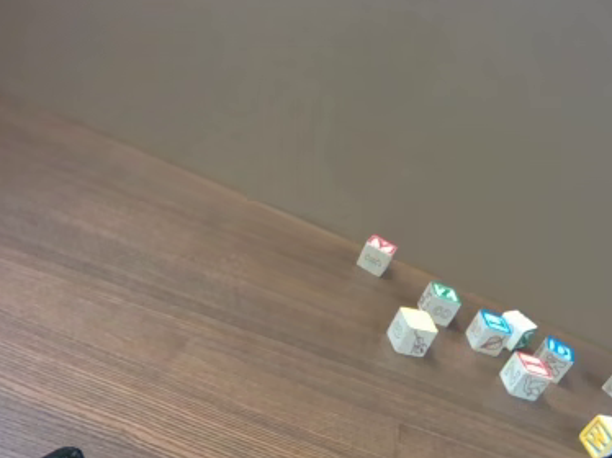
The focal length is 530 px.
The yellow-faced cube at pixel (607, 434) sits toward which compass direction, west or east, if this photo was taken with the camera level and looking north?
east

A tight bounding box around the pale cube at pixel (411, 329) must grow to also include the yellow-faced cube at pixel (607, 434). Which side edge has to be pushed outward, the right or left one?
right

